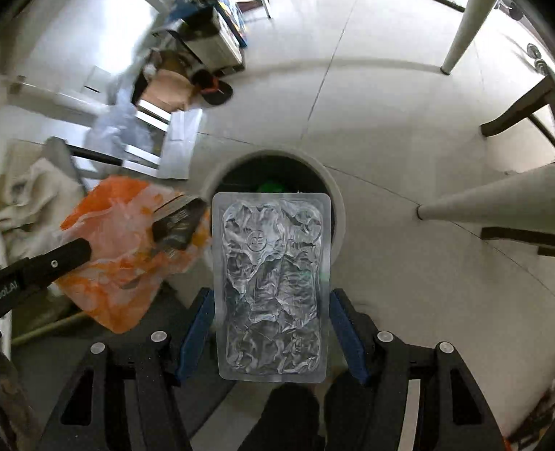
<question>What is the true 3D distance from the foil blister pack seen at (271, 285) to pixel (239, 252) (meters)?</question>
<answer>0.023 m</answer>
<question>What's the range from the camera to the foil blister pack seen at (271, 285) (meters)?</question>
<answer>0.105 m</answer>
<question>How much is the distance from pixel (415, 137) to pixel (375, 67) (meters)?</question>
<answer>0.279 m</answer>
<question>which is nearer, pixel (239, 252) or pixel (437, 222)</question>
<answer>pixel (239, 252)</answer>
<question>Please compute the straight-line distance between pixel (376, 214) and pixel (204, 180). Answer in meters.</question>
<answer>0.517 m</answer>
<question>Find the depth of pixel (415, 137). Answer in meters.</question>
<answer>0.522 m</answer>
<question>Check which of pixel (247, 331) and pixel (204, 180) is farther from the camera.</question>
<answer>pixel (204, 180)</answer>
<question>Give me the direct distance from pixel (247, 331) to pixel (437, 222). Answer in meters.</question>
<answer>0.614 m</answer>
